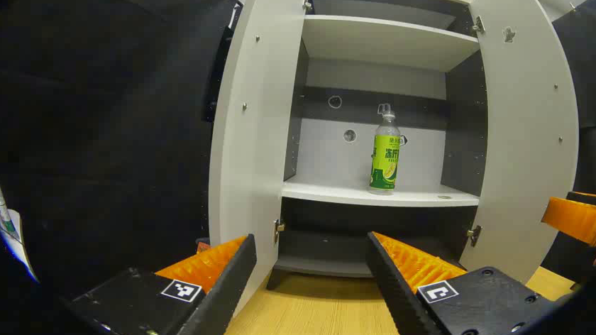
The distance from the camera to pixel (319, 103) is 67.1 cm.
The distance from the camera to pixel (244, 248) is 14.3 cm.
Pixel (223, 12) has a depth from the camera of 102.5 cm.
